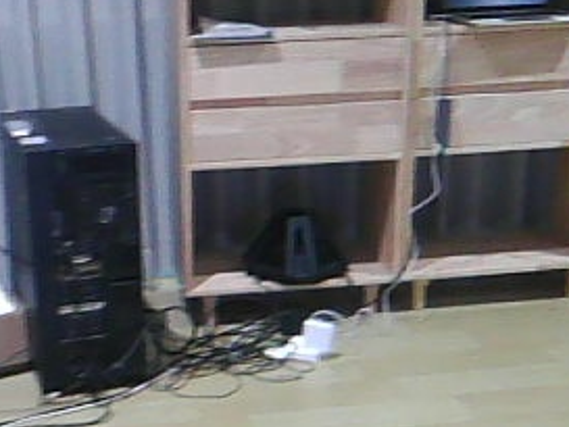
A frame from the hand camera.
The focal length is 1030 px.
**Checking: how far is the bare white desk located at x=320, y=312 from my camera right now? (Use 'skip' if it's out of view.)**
skip

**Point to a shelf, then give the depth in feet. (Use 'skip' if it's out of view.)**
x=305, y=69, 8.5 feet

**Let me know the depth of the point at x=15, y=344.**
7.9 feet

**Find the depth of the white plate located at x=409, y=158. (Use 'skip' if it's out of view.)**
skip

